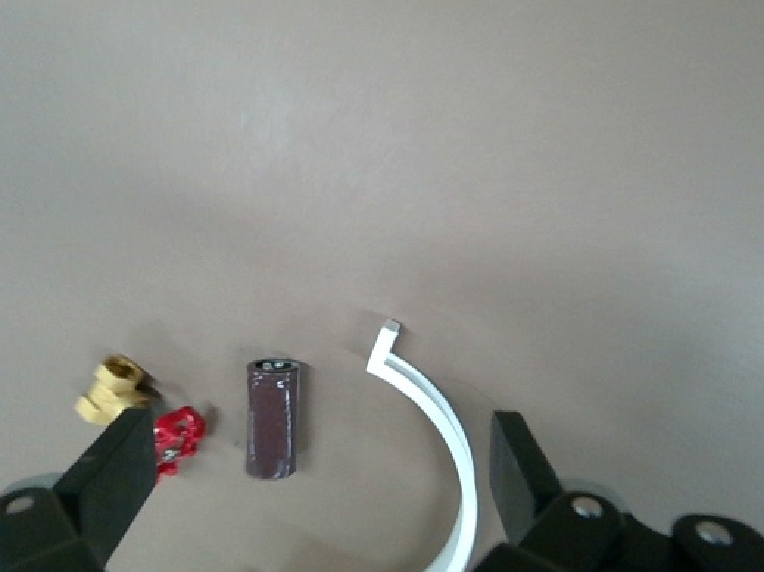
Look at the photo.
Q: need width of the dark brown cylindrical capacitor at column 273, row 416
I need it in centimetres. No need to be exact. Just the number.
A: 3
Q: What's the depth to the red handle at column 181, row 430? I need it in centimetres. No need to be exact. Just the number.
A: 31
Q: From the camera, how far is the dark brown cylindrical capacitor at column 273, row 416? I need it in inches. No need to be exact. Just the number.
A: 12
